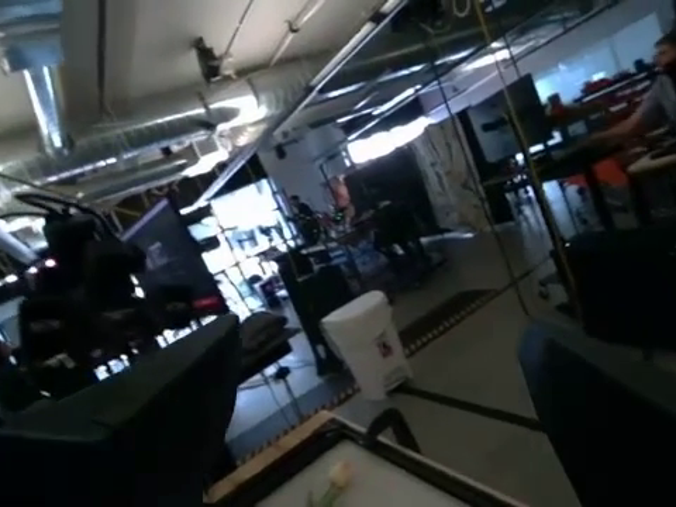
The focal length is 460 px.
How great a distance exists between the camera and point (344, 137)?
5.19m

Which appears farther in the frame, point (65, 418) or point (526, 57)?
point (526, 57)

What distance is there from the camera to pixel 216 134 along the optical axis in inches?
196.62

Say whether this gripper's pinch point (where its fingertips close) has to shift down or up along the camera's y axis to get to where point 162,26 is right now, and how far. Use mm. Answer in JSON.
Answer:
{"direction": "up", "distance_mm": 1649}

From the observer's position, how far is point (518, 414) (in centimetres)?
218.1

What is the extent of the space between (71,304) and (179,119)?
425.8 cm

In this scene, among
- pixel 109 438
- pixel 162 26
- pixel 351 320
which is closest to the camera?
pixel 109 438

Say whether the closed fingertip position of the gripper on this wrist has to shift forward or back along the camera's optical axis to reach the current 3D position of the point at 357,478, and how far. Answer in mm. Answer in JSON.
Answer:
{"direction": "forward", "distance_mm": 688}

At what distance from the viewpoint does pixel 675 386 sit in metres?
0.07

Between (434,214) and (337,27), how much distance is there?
7.448 feet

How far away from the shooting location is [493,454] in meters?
2.00

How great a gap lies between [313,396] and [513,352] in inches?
57.03

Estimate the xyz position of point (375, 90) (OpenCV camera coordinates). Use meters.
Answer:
(0.427, -1.858, 5.278)

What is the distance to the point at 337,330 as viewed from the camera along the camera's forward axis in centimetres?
284.3

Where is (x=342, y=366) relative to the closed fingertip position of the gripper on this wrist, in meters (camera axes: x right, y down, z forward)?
(0.029, 0.882, 3.564)

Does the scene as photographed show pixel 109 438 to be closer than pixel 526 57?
Yes

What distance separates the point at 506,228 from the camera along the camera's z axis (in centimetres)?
541.2

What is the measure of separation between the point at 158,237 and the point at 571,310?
2.46 m

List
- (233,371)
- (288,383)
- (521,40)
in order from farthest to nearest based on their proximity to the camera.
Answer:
(521,40), (288,383), (233,371)

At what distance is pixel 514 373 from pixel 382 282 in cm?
268.8

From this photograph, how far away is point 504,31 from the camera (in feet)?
15.70

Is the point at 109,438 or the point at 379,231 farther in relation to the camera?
the point at 379,231

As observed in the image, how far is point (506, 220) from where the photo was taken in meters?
5.43

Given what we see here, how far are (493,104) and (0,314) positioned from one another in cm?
473.5

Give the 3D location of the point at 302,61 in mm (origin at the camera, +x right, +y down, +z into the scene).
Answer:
(-373, -2002, 4813)

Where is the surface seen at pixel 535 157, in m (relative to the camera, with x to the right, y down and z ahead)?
(1.123, -0.548, 2.608)

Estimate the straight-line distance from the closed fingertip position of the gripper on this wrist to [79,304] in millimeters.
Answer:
491
